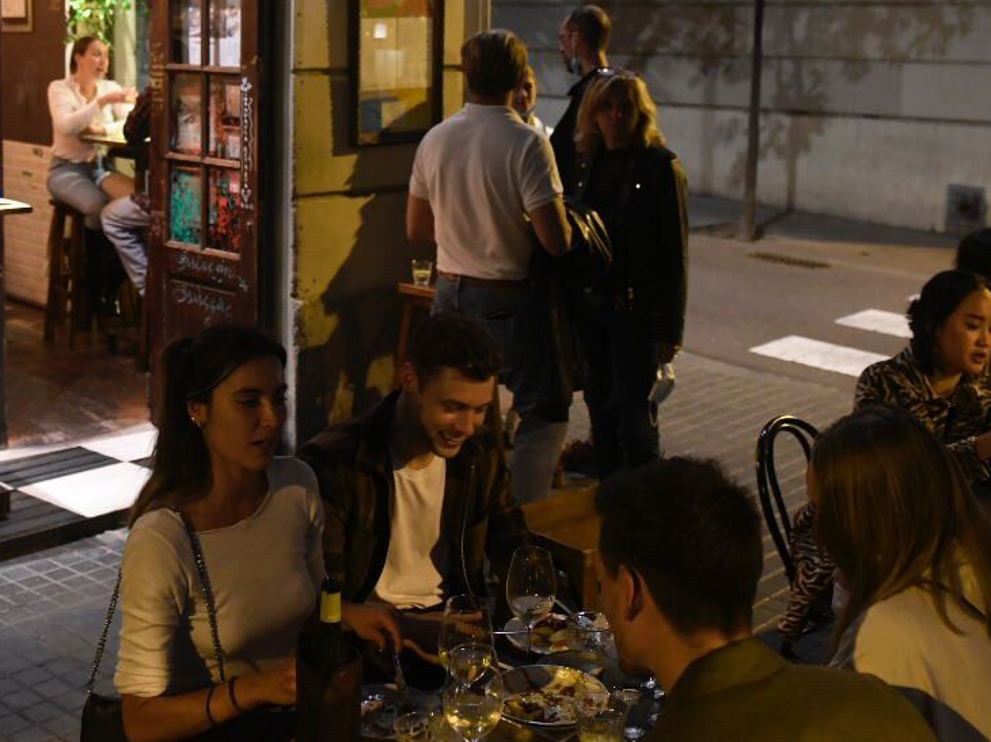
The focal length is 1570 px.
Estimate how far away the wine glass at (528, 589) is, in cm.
335.4
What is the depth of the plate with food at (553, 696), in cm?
297.9
